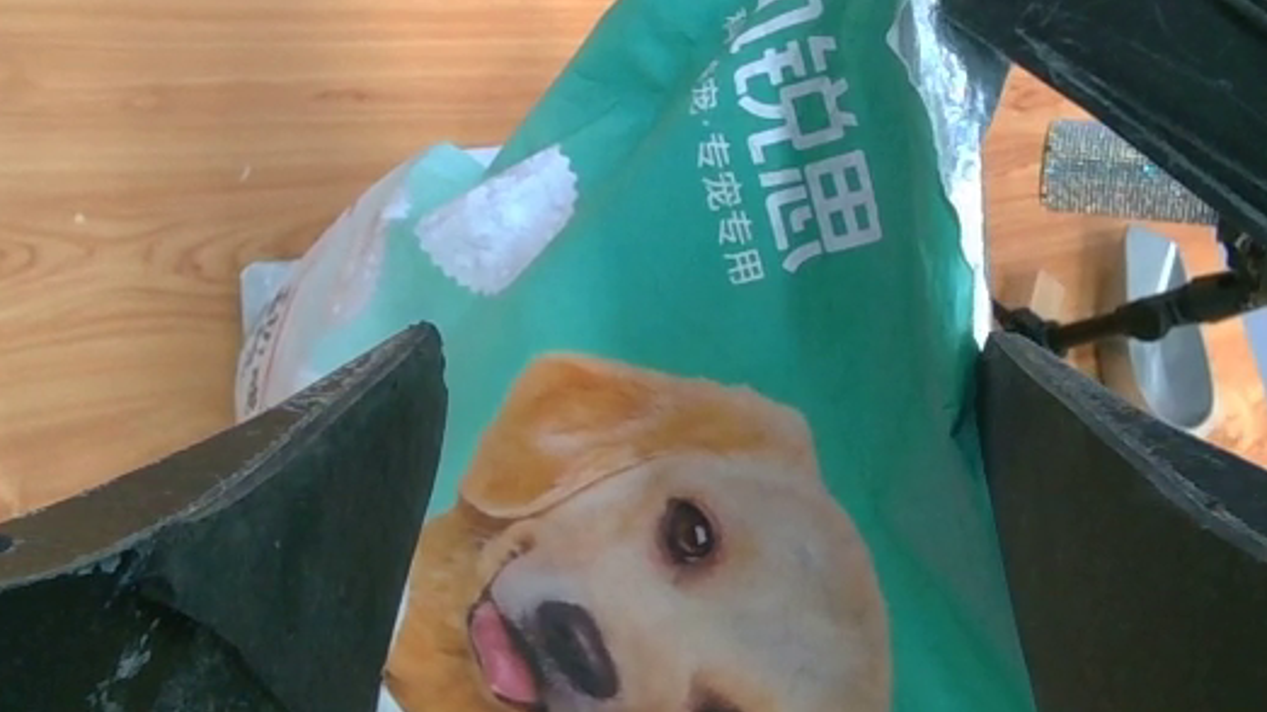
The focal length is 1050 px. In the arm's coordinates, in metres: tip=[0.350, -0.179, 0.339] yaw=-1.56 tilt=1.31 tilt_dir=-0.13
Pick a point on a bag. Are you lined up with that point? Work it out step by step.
Bag: at (711, 616)
Where the gripper would land, going straight down: (523, 438)
Gap right in the image ≈ 0.030 m
Gap up in the image ≈ -0.033 m
Image right, in the arm's axes = (cos(yaw), sin(yaw)) = (cos(-1.56), sin(-1.56)) = (0.011, -1.000)
Image up, in the arm's axes = (-sin(yaw), cos(yaw)) = (1.000, 0.011)
Move = gap right × image right + gap up × image up = 0.030 × (0.011, -1.000) + (-0.033) × (1.000, 0.011) = (-0.033, -0.030) m
New position = tip + move = (0.350, -0.179) + (-0.033, -0.030) = (0.317, -0.209) m
Length of the move = √((-0.033)² + (-0.030)²) = 0.045 m
Lined up (within 0.02 m)? 0.045 ≥ 0.02, so no
